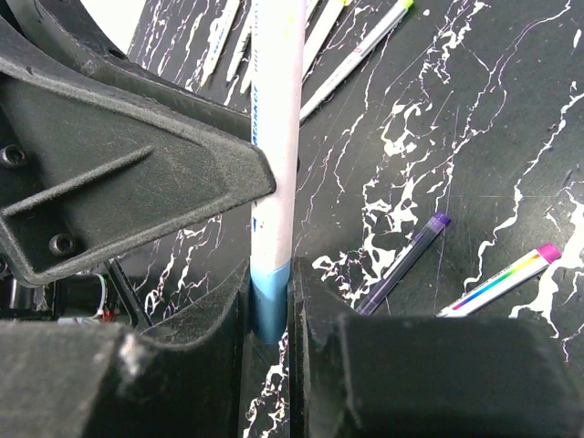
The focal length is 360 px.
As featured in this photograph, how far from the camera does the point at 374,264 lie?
26.2 cm

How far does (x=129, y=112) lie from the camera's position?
9.4 centimetres

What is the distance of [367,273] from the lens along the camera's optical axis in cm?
26.5

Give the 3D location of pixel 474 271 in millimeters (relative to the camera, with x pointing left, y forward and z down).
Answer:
(-111, 219, 30)

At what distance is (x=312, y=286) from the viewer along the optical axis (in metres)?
0.106

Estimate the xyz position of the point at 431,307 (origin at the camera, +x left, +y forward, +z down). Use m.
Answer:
(-0.090, 0.232, 0.055)

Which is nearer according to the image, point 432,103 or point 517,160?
point 517,160

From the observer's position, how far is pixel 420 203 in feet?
0.810

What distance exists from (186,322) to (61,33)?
0.359ft

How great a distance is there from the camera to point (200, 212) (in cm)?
9.9

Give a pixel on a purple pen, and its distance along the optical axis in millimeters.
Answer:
[401, 260], 242 millimeters

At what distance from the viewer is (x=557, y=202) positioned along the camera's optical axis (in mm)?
196

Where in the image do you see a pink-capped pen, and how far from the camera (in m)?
(502, 278), 0.199 m

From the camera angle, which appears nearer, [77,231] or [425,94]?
[77,231]

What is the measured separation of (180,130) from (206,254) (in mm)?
314

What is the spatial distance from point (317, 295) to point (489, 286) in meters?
0.149

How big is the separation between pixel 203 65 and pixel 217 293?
1.398 feet

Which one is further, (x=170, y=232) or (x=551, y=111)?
(x=551, y=111)

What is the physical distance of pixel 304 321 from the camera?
79 mm
